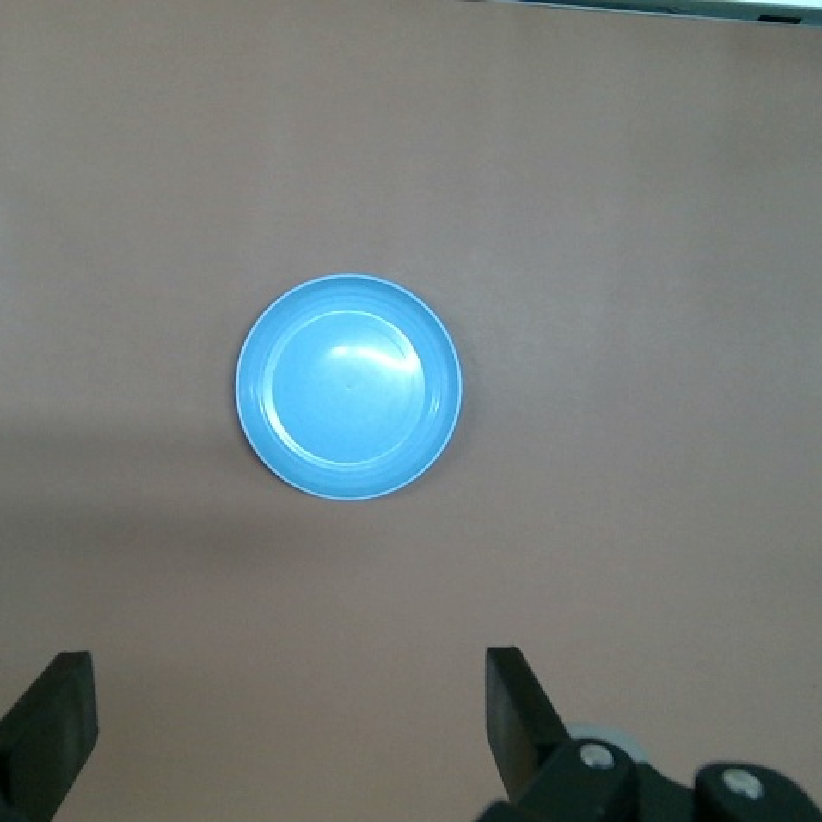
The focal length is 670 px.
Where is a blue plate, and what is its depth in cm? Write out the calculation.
Location: (349, 374)
Edges: (269, 308), (428, 467)
Span in pixels = sqrt((428 - 269)^2 + (467 - 308)^2) = 225 px
Actual span: about 19.7 cm
Depth = focal length * actual span / span in pixels = 670 * 19.7 / 225 = 58.7 cm
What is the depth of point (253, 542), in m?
0.61
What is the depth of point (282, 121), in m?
0.59
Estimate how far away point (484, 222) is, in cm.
59.4
